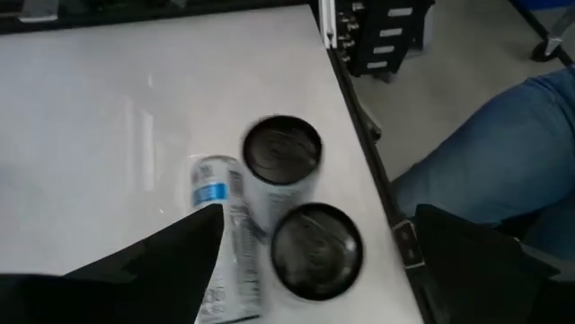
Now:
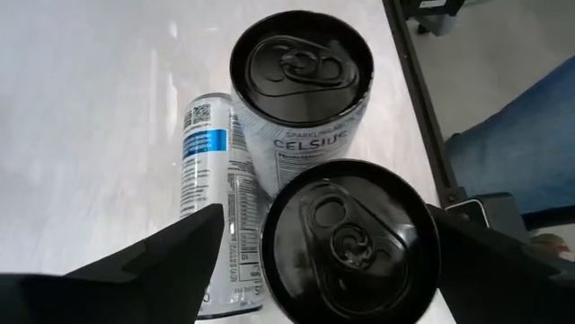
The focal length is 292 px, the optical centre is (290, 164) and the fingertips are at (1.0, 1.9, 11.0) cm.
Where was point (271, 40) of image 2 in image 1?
[264, 134]
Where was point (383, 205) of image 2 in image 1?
[333, 228]
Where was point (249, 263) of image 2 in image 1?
[250, 281]
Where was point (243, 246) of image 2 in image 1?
[245, 269]
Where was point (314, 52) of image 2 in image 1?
[289, 141]
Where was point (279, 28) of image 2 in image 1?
[268, 126]
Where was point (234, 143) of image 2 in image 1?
[233, 192]
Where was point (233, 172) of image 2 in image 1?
[233, 214]
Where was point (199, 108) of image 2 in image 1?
[204, 168]
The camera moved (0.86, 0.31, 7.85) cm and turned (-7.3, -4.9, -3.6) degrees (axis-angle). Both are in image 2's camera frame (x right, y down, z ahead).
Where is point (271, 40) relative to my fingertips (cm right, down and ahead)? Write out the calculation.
In image 1: (264, 134)
Lens distortion: small
With the camera's turn undone = (264, 134) rotated by (7.3, 4.9, 3.6) degrees = (292, 95)
Disparity in y = 95 − 40 = 55 px
Pixels from centre = 95 − 164 = -69 px
Depth = (focal length × move down − pixels from centre × move ahead) / disparity = (292 × 0.31 − (-69) × 7.85) / 55 = (90.52 − (-541.65)) / 55 = 632.17 / 55 = 11.5 cm
Right of the camera = (x − centre x) × depth / focal length = (271 − 290) × 11.5 / 292 = -0.7 cm
Down from the camera = (y − centre y) × depth / focal length = (40 − 164) × 11.5 / 292 = -4.9 cm
Offset = (right, down, depth) − fingertips = (-0.7, -4.9, 11.5) − (1.0, 1.9, 11.0) = (-1.7, -6.8, 0.5) cm
Between the fingers? no
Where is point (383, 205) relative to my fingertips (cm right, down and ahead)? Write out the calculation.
In image 1: (333, 228)
Lens distortion: small
With the camera's turn undone = (333, 228) rotated by (7.3, 4.9, 3.6) degrees = (355, 194)
Disparity in x = 355 − 383 = -28 px
Pixels from centre = 355 − 290 = 65 px
Depth = (focal length × move right − pixels from centre × move ahead) / disparity = (292 × 0.86 − 65 × 7.85) / (-28) = (251.12 − 510.25) / (-28) = -259.13 / (-28) = 9.3 cm
Right of the camera = (x − centre x) × depth / focal length = (383 − 290) × 9.3 / 292 = 3.0 cm
Down from the camera = (y − centre y) × depth / focal length = (205 − 164) × 9.3 / 292 = 1.3 cm
Offset = (right, down, depth) − fingertips = (3.0, 1.3, 9.3) − (1.0, 1.9, 11.0) = (2.0, -0.6, -1.7) cm
Between the fingers? maybe
